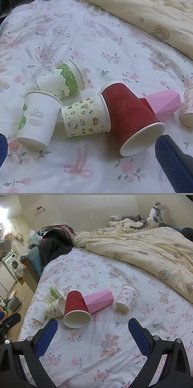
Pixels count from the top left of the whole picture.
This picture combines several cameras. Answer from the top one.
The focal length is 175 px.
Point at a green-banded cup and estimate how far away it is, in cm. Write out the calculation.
Location: (61, 80)
Opposite edges: (54, 69), (67, 96)
Apparent span = √((67 - 54)² + (96 - 69)²) = 30 px
Physical span ≈ 5.7 cm
Distance from the camera = focal length · physical span / apparent span = 175 · 5.7 / 30 = 33.2 cm
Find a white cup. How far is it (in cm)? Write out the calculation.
Location: (38, 120)
Opposite edges: (22, 115), (55, 126)
Apparent span = √((55 - 22)² + (126 - 115)²) = 35 px
Physical span ≈ 5.5 cm
Distance from the camera = focal length · physical span / apparent span = 175 · 5.5 / 35 = 27.5 cm
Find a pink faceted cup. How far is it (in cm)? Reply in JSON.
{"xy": [163, 103], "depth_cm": 30.5}
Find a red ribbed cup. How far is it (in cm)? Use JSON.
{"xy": [132, 119], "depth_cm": 25.7}
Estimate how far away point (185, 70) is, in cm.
44.1
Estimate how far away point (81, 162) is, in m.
0.267
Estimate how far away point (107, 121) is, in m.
0.266
